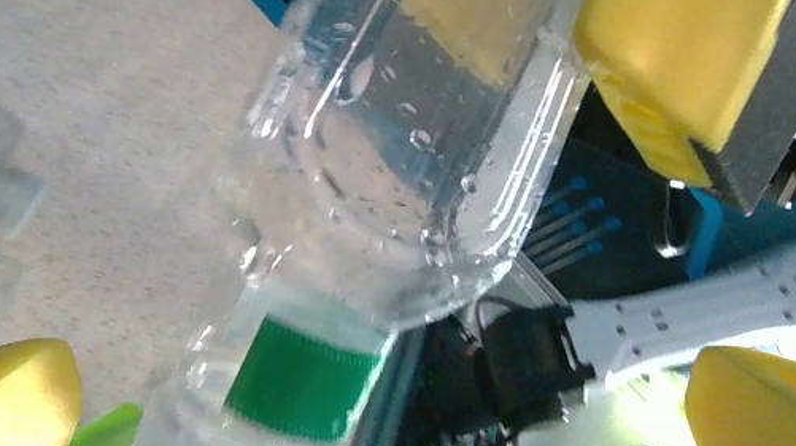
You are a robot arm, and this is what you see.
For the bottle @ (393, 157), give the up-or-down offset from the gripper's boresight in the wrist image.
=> Up 22 mm.
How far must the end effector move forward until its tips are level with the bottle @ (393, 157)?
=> 29 mm.
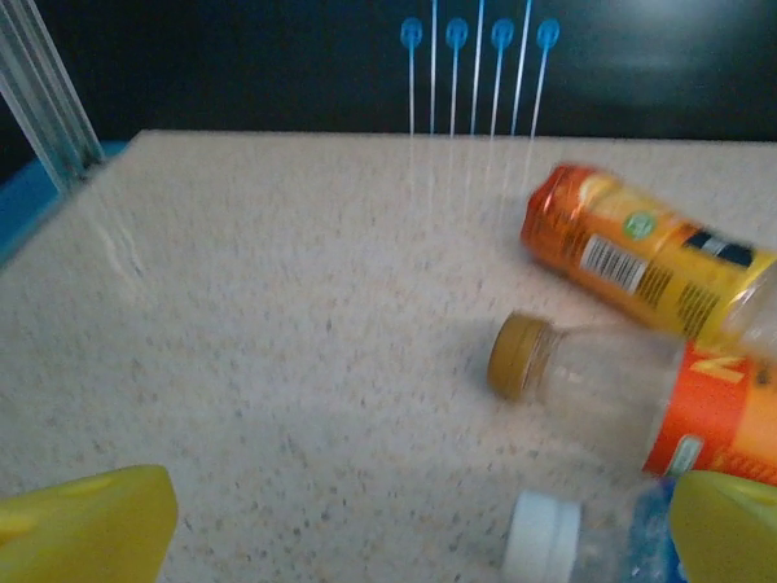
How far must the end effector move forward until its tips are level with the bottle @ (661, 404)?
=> 84 mm.
